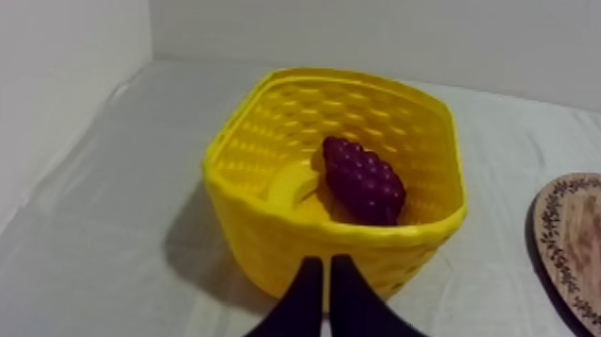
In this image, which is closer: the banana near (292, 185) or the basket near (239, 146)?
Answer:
the basket
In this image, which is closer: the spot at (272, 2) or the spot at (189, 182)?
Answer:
the spot at (189, 182)
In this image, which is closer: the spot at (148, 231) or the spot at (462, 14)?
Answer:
the spot at (148, 231)
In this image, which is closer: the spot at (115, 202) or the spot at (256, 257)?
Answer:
the spot at (256, 257)
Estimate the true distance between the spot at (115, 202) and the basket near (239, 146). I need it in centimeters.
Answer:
roughly 17.8 cm
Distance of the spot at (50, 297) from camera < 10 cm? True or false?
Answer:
false
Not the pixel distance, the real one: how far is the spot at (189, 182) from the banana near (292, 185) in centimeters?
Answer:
roughly 12.3 cm
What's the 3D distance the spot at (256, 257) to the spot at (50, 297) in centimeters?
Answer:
roughly 20.8 cm
